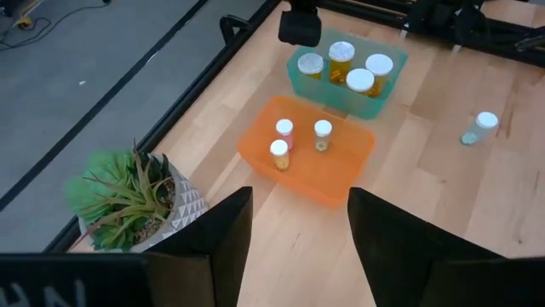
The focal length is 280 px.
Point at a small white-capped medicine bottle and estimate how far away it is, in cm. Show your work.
Pixel: (485, 124)
Edge pixels: (463, 144), (493, 113)
Span in pixels = √((493 − 463)² + (144 − 113)²) = 43 px
True span ≈ 6.5 cm
Distance = focal length × true span / span in pixels = 280 × 6.5 / 43 = 42.3 cm
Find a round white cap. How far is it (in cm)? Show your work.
Pixel: (341, 49)
Edge pixels: (330, 49), (354, 53)
Span in pixels = √((354 − 330)² + (53 − 49)²) = 24 px
True span ≈ 4.4 cm
Distance = focal length × true span / span in pixels = 280 × 4.4 / 24 = 51.3 cm
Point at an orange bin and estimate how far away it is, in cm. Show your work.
Pixel: (320, 175)
Edge pixels: (254, 121), (358, 174)
Span in pixels = √((358 − 254)² + (174 − 121)²) = 117 px
True span ≈ 19.5 cm
Distance = focal length × true span / span in pixels = 280 × 19.5 / 117 = 46.7 cm
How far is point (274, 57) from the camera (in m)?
0.60
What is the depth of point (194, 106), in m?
0.56
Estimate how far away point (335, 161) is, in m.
0.47
